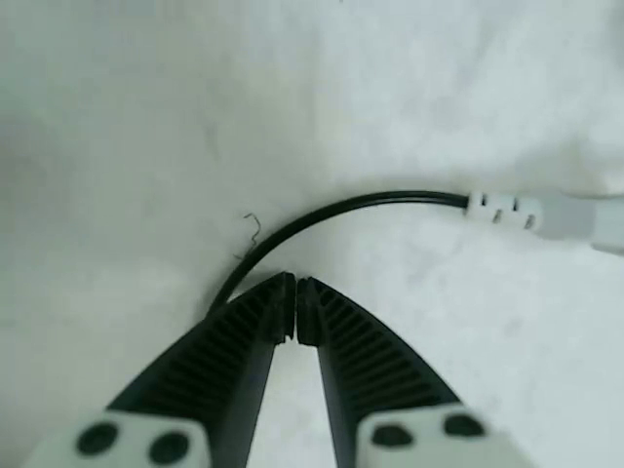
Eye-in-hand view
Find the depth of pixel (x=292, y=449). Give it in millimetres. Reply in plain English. 167 mm, roughly.
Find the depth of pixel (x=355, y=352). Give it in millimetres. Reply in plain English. 100 mm, roughly.
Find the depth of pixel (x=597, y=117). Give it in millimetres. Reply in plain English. 141 mm, roughly.
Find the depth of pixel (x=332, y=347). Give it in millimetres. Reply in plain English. 102 mm, roughly.
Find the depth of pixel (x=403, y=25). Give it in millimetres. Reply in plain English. 127 mm, roughly.
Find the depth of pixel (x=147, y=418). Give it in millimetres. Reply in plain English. 77 mm, roughly.
